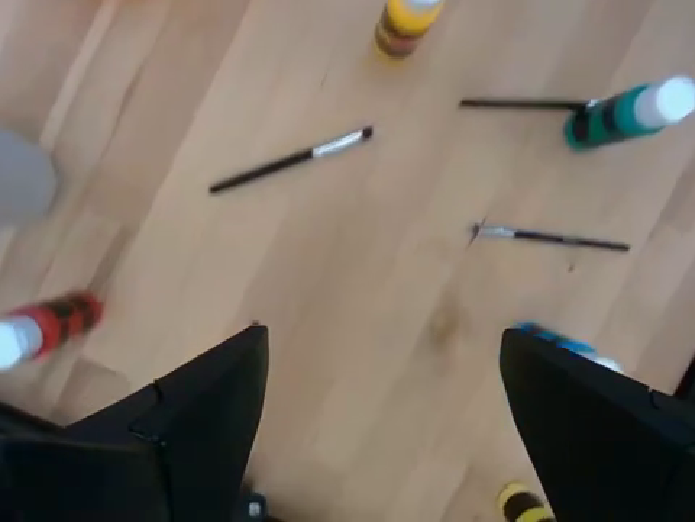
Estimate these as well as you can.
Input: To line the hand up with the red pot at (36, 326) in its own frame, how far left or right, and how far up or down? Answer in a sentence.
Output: Move 19.3 centimetres left and 7.5 centimetres down.
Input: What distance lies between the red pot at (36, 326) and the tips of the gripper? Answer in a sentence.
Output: Distance is 25.8 centimetres.
